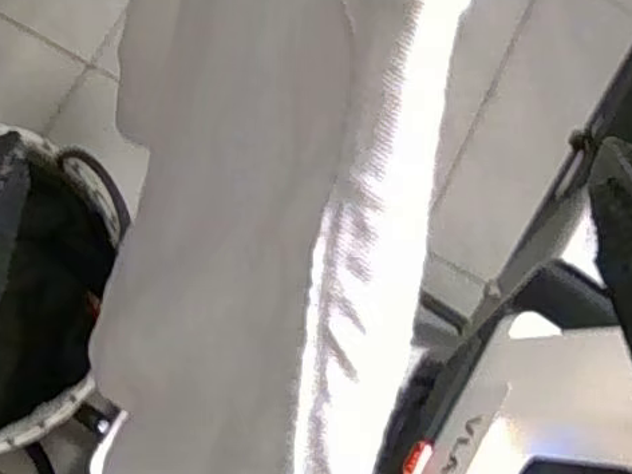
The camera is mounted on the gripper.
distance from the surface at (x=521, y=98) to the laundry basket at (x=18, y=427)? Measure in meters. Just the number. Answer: 0.98
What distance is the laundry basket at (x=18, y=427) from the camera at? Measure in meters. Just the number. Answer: 0.93
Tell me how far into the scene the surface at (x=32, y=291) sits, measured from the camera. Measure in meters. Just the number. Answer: 0.96
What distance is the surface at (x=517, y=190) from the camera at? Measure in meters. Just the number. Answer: 1.45
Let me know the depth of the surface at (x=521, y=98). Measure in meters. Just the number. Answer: 1.50
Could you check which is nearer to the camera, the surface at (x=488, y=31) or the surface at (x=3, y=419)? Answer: surface at (x=3, y=419)
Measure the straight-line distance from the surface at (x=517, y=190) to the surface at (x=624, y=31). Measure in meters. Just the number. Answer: 0.38
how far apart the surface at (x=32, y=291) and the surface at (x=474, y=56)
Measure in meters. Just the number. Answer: 0.88
